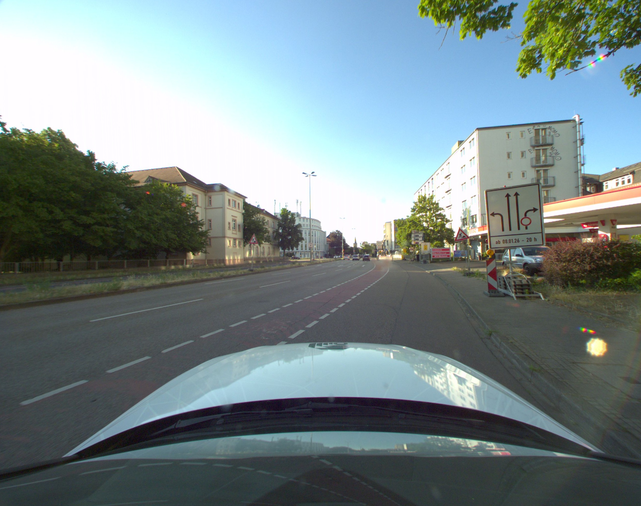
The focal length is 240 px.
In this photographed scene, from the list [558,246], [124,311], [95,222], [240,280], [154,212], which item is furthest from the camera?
[154,212]

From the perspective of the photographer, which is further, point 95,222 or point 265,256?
point 265,256

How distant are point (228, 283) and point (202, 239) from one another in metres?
31.8

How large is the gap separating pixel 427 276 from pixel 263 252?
174 feet

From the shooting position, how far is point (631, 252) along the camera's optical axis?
22.6 feet

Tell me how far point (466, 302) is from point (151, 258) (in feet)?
121

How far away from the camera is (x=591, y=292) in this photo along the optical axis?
6581 mm

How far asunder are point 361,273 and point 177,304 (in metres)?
14.1

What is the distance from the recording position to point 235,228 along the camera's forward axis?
4359 centimetres

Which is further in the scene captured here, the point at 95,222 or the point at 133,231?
the point at 133,231

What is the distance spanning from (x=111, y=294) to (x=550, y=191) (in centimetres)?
4580

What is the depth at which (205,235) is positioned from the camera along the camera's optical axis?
40179mm

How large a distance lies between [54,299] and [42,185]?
16.0 m

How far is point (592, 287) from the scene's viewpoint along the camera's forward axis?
690cm

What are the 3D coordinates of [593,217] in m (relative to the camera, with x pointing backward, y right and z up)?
(-17.83, 19.97, 2.48)

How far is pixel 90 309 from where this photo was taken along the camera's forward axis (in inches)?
259

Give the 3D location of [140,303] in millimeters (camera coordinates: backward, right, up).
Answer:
(-7460, -5746, -1602)

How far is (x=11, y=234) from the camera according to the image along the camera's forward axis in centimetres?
1801

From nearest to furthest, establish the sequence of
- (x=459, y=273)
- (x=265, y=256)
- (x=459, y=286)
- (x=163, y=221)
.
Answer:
(x=459, y=286), (x=459, y=273), (x=163, y=221), (x=265, y=256)

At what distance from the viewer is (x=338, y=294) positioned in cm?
896

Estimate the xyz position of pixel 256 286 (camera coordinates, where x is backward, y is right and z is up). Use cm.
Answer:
(-1123, -320, -162)

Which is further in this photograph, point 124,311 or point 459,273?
point 459,273

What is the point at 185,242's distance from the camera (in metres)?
31.4
